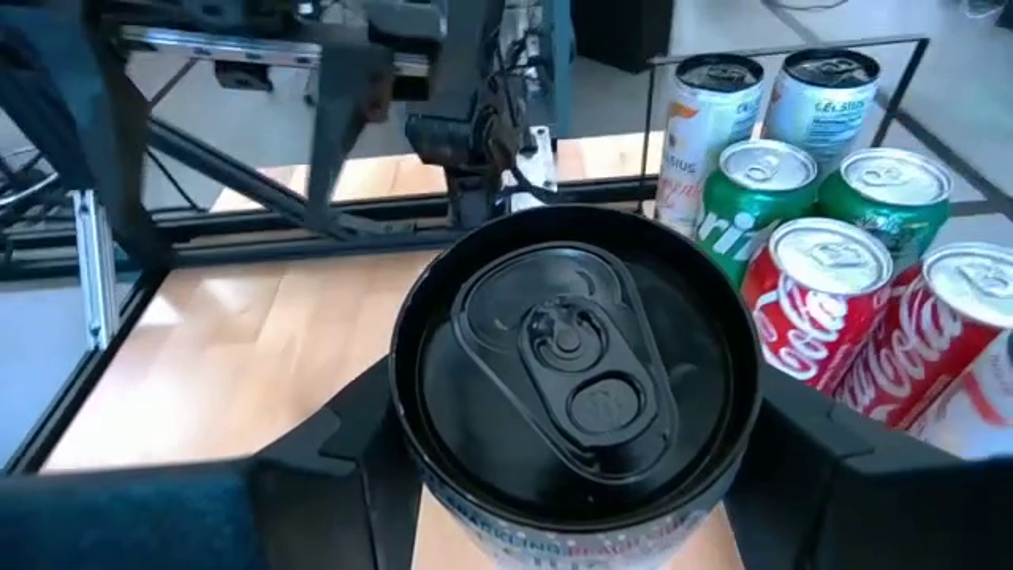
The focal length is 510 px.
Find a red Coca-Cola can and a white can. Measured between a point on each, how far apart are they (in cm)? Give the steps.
Red Coca-Cola can: pixel (817, 276), depth ≈ 25.3 cm
White can: pixel (825, 86), depth ≈ 31.4 cm
Offset in the image plane ≈ 12.6 cm
Depth offset = 31.4 - 25.3 = 6.1 cm
Distance = sqrt(offset in the image plane^2 + depth offset^2) = sqrt(12.6^2 + 6.1^2) = 14.0 cm
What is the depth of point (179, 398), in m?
0.44
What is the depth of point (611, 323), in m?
0.08
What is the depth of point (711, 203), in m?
0.33
